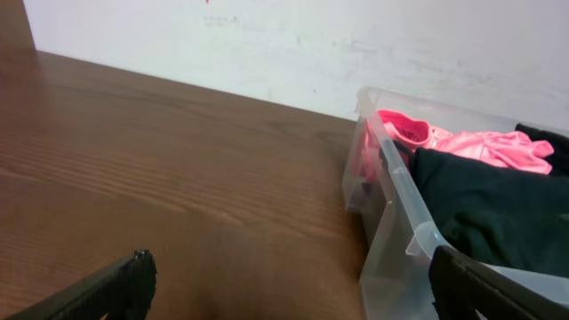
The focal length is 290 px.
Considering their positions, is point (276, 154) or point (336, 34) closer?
point (276, 154)

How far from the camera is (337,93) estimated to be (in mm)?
594

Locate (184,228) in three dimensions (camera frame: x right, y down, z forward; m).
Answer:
(-0.105, 0.070, 0.297)

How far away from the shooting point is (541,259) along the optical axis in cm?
18.1

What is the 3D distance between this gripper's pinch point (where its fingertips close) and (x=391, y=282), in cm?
16.9

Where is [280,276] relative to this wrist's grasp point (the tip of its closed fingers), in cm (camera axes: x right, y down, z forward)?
(-0.5, 7.7, 18.0)

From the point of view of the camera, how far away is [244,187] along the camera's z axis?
1.219ft

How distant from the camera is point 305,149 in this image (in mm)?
480

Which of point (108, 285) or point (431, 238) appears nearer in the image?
point (108, 285)

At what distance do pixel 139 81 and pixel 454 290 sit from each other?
625 mm

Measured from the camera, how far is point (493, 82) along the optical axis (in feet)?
1.819

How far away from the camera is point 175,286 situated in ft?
0.805

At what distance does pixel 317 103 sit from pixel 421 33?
229 millimetres

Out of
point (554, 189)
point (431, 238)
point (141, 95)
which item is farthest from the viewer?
point (141, 95)

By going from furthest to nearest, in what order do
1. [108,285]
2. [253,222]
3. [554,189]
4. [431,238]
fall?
1. [253,222]
2. [554,189]
3. [431,238]
4. [108,285]

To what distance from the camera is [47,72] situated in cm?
52.1

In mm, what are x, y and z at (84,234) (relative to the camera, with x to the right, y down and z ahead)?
(-190, 69, 268)

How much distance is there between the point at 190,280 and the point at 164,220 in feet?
0.251

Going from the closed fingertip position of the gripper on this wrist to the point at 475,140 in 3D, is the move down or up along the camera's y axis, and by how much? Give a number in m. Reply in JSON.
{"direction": "up", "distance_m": 0.057}

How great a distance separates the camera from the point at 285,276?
276mm

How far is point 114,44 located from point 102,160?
1.122 feet

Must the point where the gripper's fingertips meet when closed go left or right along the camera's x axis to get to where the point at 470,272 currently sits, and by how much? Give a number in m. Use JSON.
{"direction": "right", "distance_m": 0.049}

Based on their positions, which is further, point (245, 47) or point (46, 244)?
point (245, 47)

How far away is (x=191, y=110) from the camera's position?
511mm

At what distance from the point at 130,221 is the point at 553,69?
739 millimetres

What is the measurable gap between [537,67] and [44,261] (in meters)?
0.777

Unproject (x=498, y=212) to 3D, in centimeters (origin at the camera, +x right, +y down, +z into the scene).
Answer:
(15.0, 3.7, 20.2)
